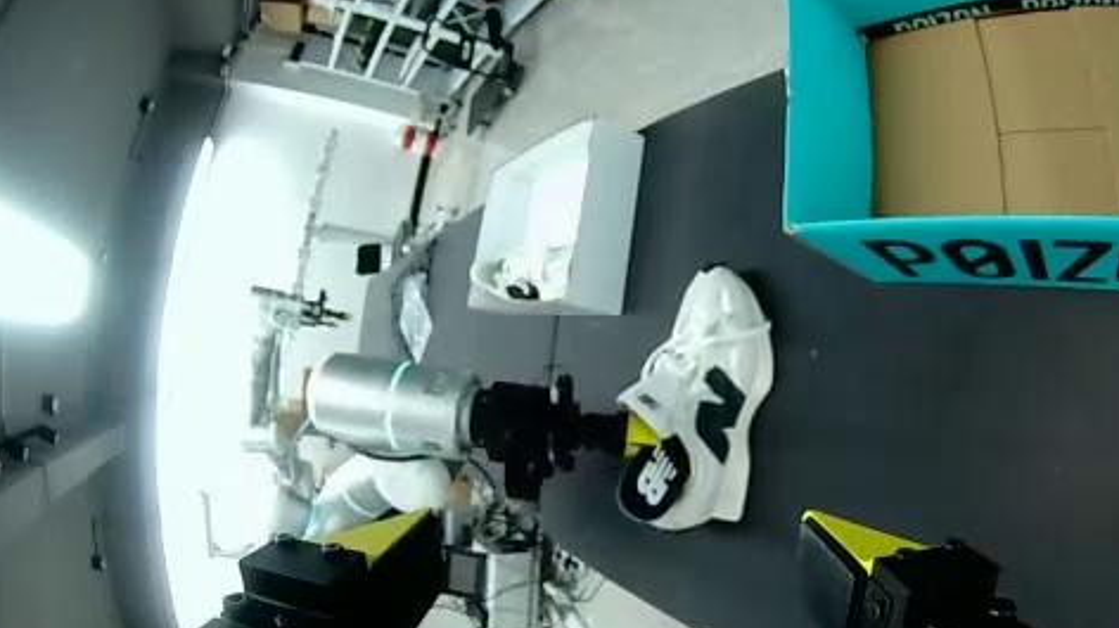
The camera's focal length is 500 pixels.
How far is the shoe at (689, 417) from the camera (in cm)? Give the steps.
Actual size ~ 28.2 cm
Opposite edges: (665, 526), (723, 267)
Size in the image = sqrt((723 - 665)**2 + (526 - 267)**2) = 265 px
Distance from the camera = focal length * actual size / size in the image = 500 * 28.2 / 265 = 53.2 cm
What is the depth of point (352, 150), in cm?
444.3
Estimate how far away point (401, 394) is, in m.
0.47
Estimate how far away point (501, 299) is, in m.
0.91
